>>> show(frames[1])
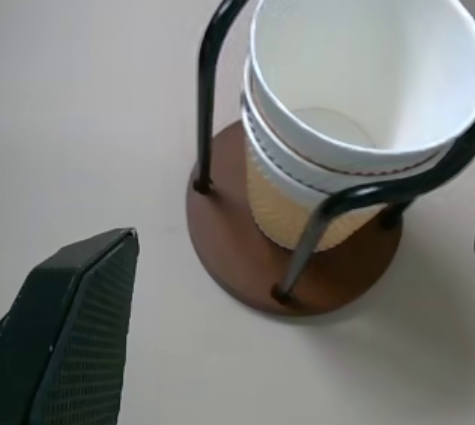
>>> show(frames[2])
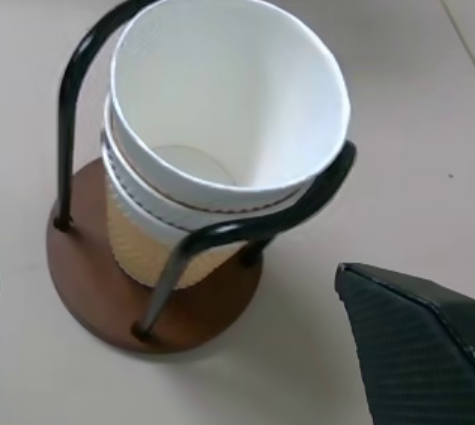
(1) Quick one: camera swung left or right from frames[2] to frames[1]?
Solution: Left
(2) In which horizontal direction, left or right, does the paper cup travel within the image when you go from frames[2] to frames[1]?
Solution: Right
